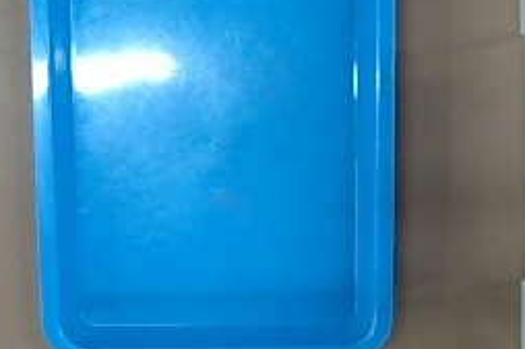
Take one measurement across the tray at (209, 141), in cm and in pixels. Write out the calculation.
Actual size ≈ 26.6 cm
Opposite edges: (34, 139), (395, 139)
Apparent size = 395 − 34 = 361 px
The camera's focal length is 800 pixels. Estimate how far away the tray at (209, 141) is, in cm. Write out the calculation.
Depth = focal length × actual size ÷ apparent size = 800 × 26.6 ÷ 361 = 58.9 cm
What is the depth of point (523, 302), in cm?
63.1
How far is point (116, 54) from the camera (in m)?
0.61
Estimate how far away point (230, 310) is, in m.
0.63
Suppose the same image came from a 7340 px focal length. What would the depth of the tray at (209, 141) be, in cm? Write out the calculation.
Depth = focal length × actual size ÷ apparent size = 7340 × 26.6 ÷ 361 = 540.8 cm
